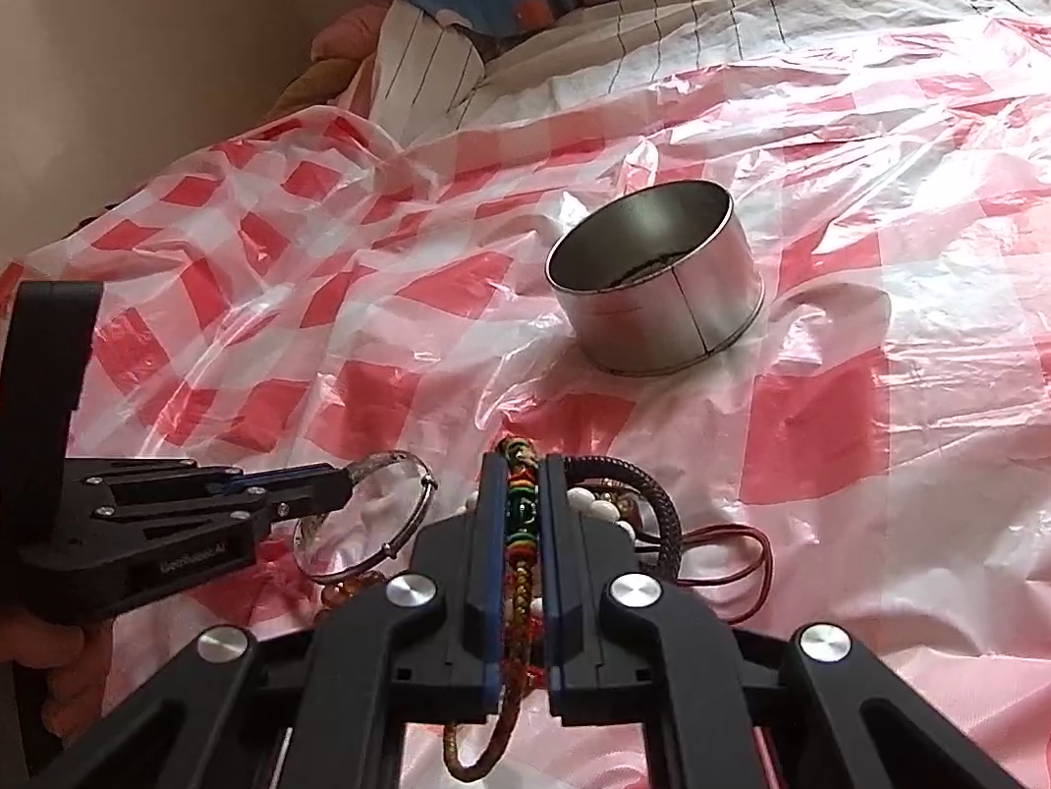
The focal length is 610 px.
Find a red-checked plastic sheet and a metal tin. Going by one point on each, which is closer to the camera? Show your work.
Red-checked plastic sheet: pixel (1008, 411), depth: about 14.5 cm
Metal tin: pixel (658, 286), depth: about 25.4 cm
Comparison: 14.5 < 25.4
Closer to the camera: red-checked plastic sheet
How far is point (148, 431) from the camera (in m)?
0.388
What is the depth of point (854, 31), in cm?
53.7
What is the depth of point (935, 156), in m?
0.274
